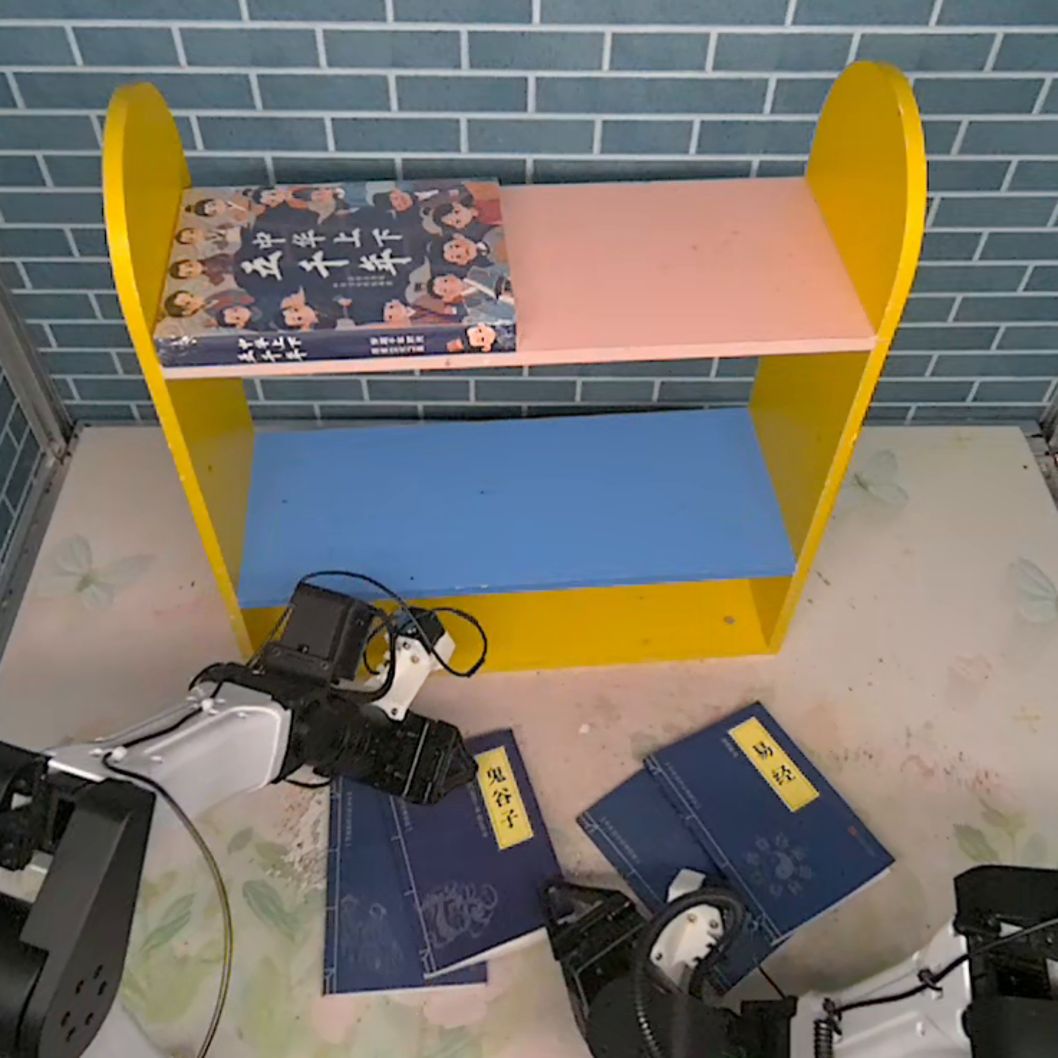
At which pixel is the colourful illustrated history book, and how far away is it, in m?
(329, 267), 0.736 m
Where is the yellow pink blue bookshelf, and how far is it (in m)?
(639, 477), 1.028 m
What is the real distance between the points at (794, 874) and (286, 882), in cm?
42.7
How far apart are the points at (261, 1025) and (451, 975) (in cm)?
15.2
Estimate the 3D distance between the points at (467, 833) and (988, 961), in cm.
49.0
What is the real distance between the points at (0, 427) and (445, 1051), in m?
0.820
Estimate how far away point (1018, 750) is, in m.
0.994
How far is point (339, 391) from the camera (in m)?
1.262
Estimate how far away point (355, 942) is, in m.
0.855
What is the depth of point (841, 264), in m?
0.795
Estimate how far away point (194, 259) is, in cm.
74.2
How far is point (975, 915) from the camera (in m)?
0.513
